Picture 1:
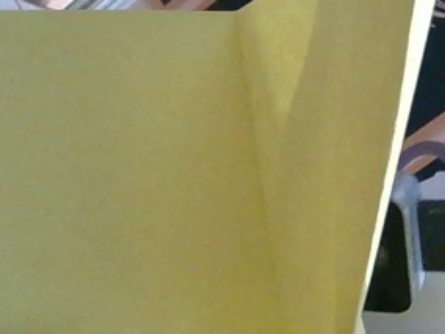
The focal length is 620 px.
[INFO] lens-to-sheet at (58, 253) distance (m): 0.169
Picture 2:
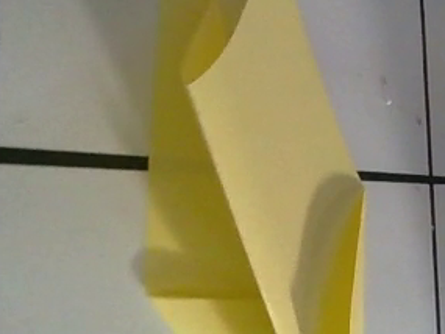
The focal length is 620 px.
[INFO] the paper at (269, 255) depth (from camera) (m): 0.198
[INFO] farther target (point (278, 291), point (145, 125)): point (278, 291)
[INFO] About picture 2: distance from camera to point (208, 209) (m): 0.183
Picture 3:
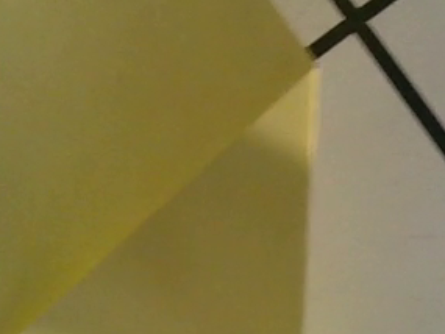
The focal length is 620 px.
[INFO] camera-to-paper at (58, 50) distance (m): 0.122
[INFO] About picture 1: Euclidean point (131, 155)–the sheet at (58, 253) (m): 0.032
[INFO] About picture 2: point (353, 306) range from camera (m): 0.222
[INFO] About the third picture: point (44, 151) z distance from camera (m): 0.124
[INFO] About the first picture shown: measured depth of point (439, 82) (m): 0.739
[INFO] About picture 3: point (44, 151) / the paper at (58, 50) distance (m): 0.019
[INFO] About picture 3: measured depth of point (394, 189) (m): 0.129
